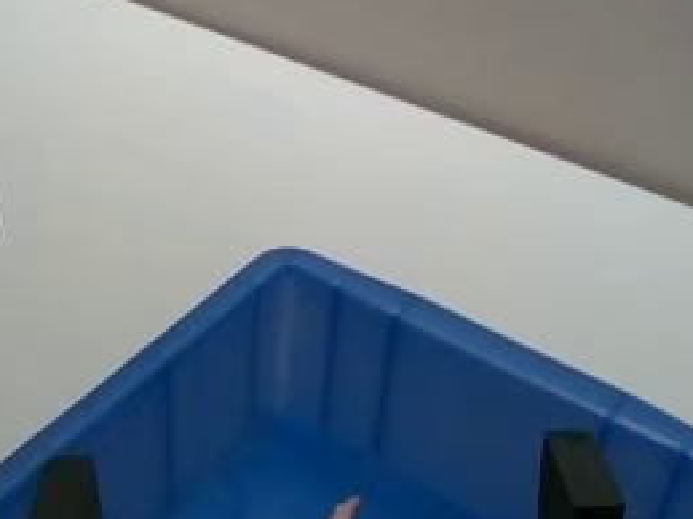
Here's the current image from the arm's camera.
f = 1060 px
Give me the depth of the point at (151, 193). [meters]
Depth: 0.510 meters.
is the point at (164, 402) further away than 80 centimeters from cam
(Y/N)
N.
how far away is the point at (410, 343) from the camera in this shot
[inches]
About 13.6 inches from the camera.
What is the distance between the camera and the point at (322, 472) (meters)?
The camera is 0.376 meters from the point at (322, 472).
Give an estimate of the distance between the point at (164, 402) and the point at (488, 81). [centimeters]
approx 32.0 centimeters
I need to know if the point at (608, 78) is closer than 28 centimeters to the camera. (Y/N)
N.
